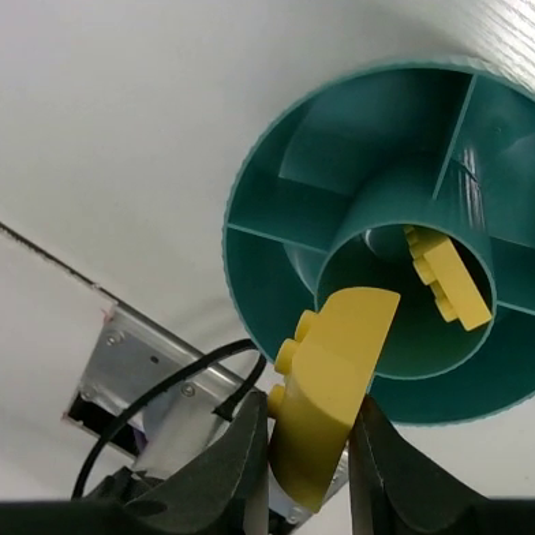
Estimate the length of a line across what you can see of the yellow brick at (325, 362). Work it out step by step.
Physical span ≈ 5.8 cm
Opposite edges: (278, 484), (355, 288)
Span in the image = √((355 − 278)² + (484 − 288)²) = 211 px
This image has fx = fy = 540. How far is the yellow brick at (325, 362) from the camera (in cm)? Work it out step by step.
Depth = focal length × physical span / span in the image = 540 × 5.8 / 211 = 14.8 cm
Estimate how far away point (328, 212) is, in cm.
24.0
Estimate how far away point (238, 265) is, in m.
0.225
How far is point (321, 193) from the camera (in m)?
0.261
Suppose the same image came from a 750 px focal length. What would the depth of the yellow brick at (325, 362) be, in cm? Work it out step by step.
Depth = focal length × physical span / span in the image = 750 × 5.8 / 211 = 20.6 cm
